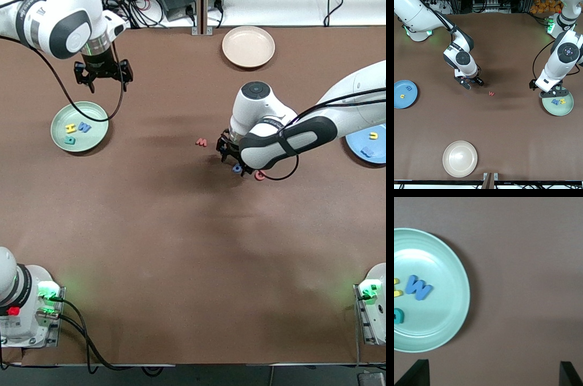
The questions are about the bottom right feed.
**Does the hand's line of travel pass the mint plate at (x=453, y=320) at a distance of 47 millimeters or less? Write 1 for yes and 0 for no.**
0

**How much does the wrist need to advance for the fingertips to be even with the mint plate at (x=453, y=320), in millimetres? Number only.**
200

